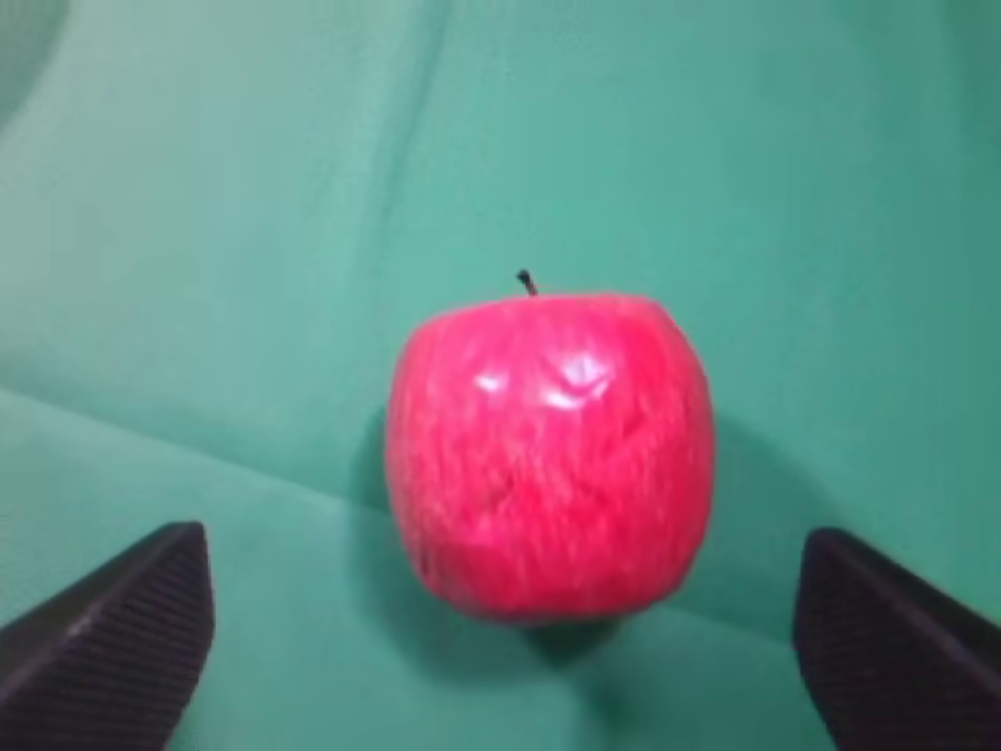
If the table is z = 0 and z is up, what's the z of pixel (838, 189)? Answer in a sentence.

It's 0 mm up.

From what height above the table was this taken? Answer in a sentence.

It's 218 mm up.

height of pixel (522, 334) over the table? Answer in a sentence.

Its height is 71 mm.

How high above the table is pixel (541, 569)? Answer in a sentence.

Its height is 69 mm.

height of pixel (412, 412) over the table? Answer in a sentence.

It's 64 mm up.

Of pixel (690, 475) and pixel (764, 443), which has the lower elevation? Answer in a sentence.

Pixel (764, 443) is lower.

